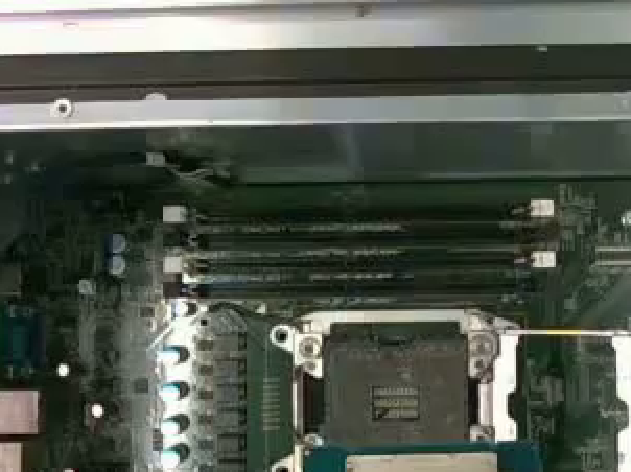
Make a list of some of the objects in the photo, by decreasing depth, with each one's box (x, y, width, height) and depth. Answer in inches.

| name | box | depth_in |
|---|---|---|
| black RAM slot | [194, 200, 360, 28] | 13.6 |
| black RAM slot | [184, 255, 347, 27] | 13.6 |
| black RAM slot | [165, 230, 395, 23] | 13.6 |
| black RAM slot | [190, 219, 368, 27] | 13.6 |
| black RAM slot | [188, 265, 345, 27] | 13.6 |
| black RAM slot | [188, 284, 349, 25] | 13.6 |
| black RAM slot | [182, 242, 351, 27] | 13.5 |
| metal CPU socket | [320, 326, 152, 121] | 13.2 |

